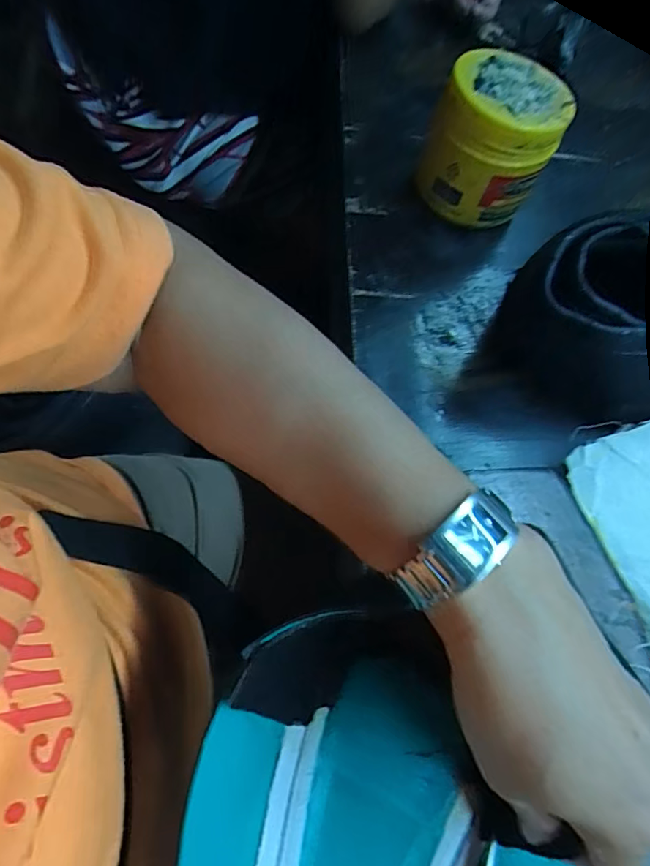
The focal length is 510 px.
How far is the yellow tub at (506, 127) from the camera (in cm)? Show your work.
Endpoints: (529, 59), (449, 221)
Physical size ~ 13.9 cm
Size in pixels = sqrt((529 - 449)**2 + (221 - 59)**2) = 181 px
Depth = focal length * physical size / size in pixels = 510 * 13.9 / 181 = 39.2 cm
